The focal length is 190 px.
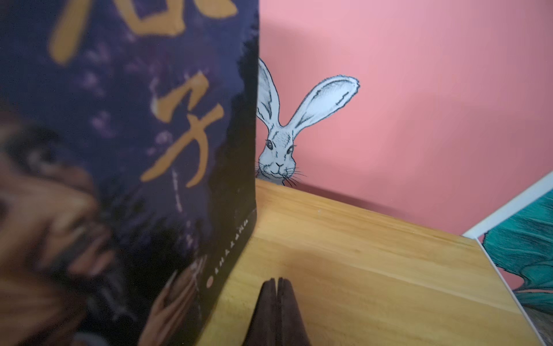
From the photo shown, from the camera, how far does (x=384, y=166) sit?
0.296m

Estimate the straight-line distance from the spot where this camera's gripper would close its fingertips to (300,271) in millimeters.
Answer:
39

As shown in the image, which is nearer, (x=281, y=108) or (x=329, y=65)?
(x=329, y=65)

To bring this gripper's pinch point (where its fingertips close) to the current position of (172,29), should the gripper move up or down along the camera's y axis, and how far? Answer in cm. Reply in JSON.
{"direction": "up", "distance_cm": 8.9}

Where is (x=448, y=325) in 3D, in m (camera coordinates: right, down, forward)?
(0.107, 0.084, 0.118)

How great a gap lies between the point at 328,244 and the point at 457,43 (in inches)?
9.48

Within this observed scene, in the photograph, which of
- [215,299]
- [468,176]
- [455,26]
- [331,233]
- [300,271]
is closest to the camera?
[215,299]

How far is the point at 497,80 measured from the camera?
211mm

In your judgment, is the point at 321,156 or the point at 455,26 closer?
the point at 455,26

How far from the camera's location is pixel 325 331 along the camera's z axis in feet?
0.350

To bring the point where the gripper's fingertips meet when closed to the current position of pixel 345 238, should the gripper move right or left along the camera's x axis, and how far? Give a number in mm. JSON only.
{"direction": "right", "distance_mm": 57}

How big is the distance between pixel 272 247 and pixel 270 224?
0.060 feet

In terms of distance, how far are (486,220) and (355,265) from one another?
0.412 ft

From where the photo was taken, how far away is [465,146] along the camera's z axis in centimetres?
25.5

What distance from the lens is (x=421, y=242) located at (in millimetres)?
161

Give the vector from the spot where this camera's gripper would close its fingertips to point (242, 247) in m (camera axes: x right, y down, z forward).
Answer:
(-0.019, -0.008, 0.033)

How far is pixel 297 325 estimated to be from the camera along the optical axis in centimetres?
6.3

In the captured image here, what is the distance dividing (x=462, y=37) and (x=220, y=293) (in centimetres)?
31.1

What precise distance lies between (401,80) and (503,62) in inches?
3.64

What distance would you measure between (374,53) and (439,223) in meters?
0.285

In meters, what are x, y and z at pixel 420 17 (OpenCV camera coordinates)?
(0.149, -0.155, 0.198)

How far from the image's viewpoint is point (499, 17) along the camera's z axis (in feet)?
0.610

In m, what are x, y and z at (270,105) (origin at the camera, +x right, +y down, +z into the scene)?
(-0.005, -0.100, 0.285)

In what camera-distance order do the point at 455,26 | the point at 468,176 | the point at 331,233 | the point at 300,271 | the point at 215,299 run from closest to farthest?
the point at 215,299
the point at 300,271
the point at 331,233
the point at 455,26
the point at 468,176

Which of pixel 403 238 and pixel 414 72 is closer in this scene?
pixel 403 238

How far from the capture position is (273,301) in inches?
2.89

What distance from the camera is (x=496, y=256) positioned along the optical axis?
1.106ft
